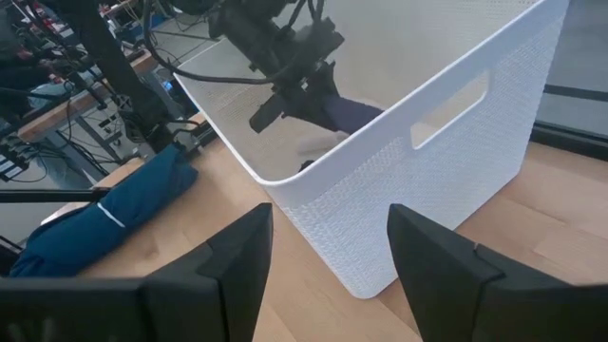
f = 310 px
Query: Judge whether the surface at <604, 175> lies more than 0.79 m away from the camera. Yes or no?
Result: no
